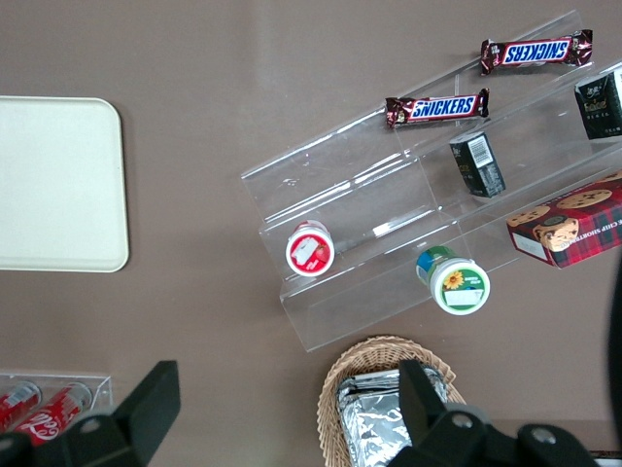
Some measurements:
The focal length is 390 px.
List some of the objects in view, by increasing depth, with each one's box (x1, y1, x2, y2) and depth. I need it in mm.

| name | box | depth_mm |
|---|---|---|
| white tub with green lid | [417, 246, 490, 315] | 361 |
| small white red container | [286, 220, 335, 277] | 406 |
| small black box | [450, 131, 505, 198] | 433 |
| Snickers candy bar | [386, 89, 490, 128] | 502 |
| silver foil package | [336, 366, 447, 467] | 523 |
| clear plastic tiered shelf | [242, 58, 619, 350] | 561 |
| wicker basket | [318, 336, 465, 467] | 589 |

